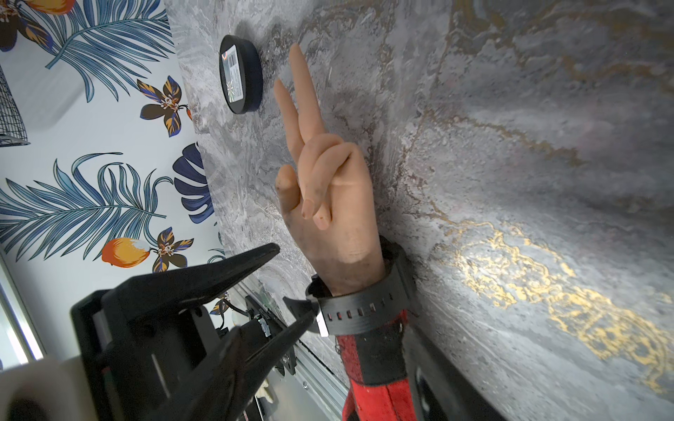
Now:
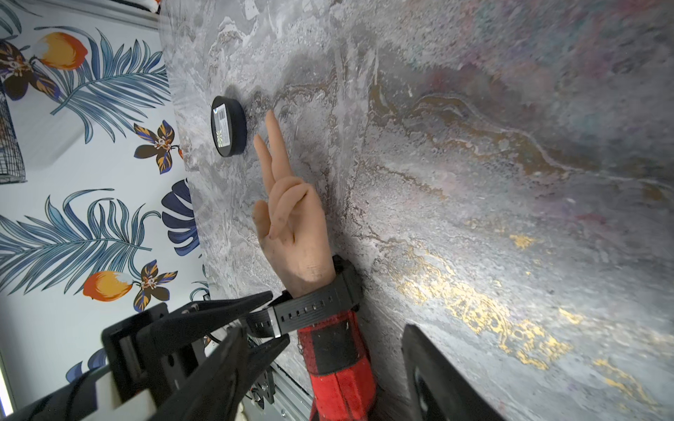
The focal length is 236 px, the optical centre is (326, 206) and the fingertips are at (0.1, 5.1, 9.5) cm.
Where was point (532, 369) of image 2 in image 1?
out of view
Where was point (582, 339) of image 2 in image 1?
out of view
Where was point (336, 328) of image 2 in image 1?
[386, 332]
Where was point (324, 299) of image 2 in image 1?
[375, 302]
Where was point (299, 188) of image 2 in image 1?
[341, 150]
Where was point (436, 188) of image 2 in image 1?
[565, 147]
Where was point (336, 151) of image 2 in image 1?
[388, 98]
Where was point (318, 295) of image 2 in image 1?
[367, 296]
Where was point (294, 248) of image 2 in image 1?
[332, 229]
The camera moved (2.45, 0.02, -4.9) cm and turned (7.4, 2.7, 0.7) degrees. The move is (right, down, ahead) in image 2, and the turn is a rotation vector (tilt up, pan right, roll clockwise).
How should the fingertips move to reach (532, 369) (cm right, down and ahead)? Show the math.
In image 1: out of view, so can't triangulate
Depth ~ 13.5 cm
Right of the camera ~ 11.8 cm
Down from the camera ~ 8.8 cm
Offset = (right, down, depth) - fingertips = (11.8, 8.8, 13.5) - (0.1, 5.1, 9.5) = (11.7, 3.7, 4.0) cm
Would the fingertips close on that exact spot? no
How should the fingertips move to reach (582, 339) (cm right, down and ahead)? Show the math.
In image 1: out of view, so can't triangulate
Depth ~ 11.8 cm
Right of the camera ~ 12.8 cm
Down from the camera ~ 6.3 cm
Offset = (right, down, depth) - fingertips = (12.8, 6.3, 11.8) - (0.1, 5.1, 9.5) = (12.7, 1.2, 2.3) cm
Would the fingertips close on that exact spot? no
